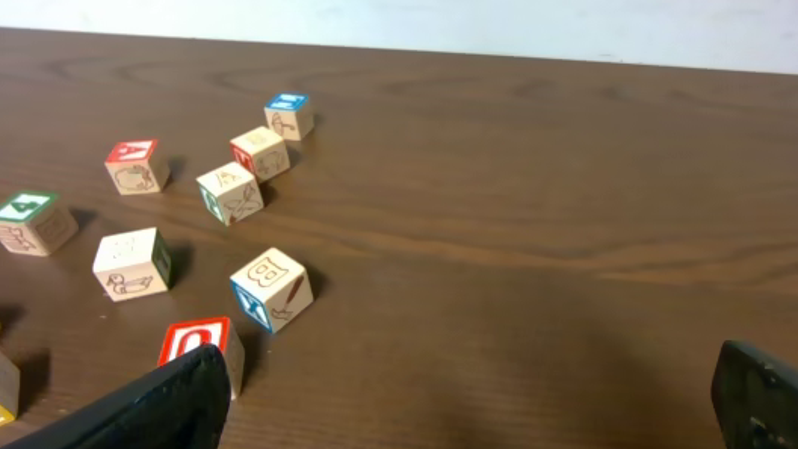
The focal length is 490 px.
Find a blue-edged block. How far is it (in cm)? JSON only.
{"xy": [271, 287], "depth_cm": 26.5}
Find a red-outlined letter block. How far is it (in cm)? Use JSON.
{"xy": [197, 331], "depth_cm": 24.3}
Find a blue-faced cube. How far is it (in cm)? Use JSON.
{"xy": [287, 117], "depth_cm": 41.4}
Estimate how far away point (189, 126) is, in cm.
44.6
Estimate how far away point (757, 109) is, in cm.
49.1
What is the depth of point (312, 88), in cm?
50.8
